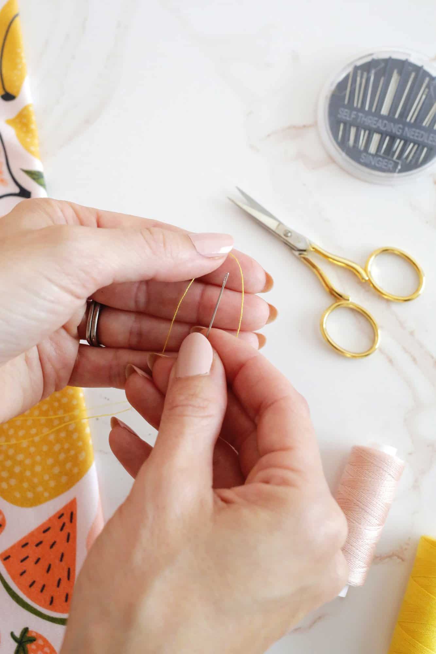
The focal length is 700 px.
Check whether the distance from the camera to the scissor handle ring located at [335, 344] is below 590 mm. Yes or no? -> yes
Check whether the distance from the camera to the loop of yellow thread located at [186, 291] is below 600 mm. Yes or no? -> yes
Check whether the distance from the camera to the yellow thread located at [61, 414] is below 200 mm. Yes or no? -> no
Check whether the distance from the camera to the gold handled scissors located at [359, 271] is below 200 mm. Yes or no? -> no
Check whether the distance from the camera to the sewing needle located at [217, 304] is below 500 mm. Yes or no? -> yes
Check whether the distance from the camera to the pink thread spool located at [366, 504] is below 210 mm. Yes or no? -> no
